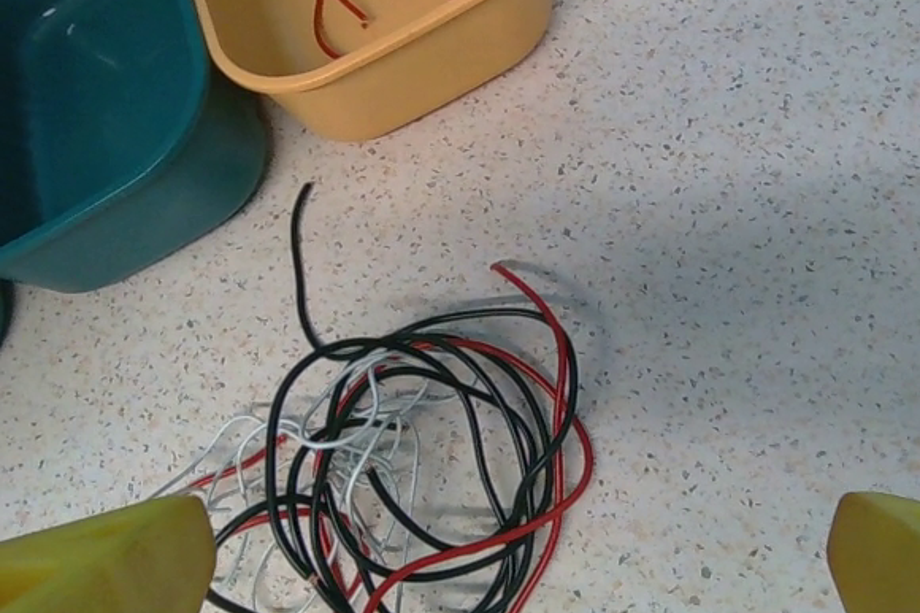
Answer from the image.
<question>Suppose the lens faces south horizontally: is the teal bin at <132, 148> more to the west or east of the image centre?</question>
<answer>East</answer>
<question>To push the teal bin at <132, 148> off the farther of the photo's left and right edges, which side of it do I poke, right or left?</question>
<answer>Left</answer>
